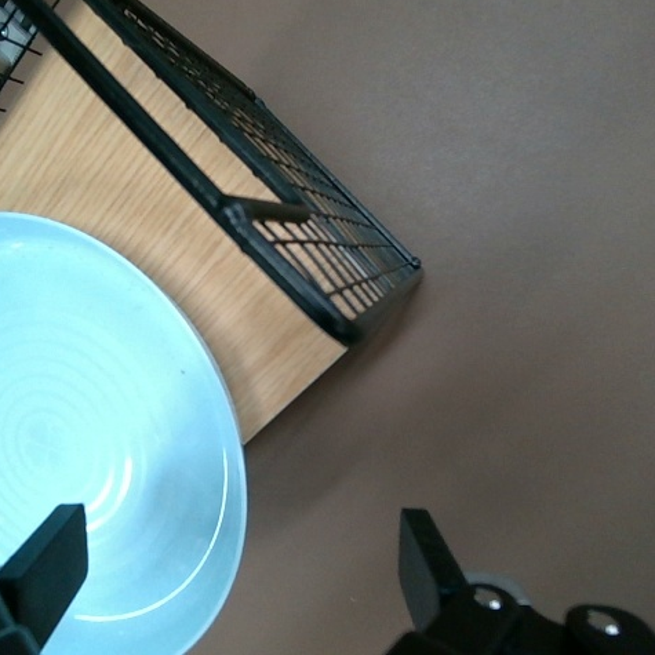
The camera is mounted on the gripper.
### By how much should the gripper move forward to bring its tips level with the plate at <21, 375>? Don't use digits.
Six centimetres.

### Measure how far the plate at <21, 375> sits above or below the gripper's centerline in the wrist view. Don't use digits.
Up three centimetres.

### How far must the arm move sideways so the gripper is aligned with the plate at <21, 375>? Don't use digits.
Left nine centimetres.

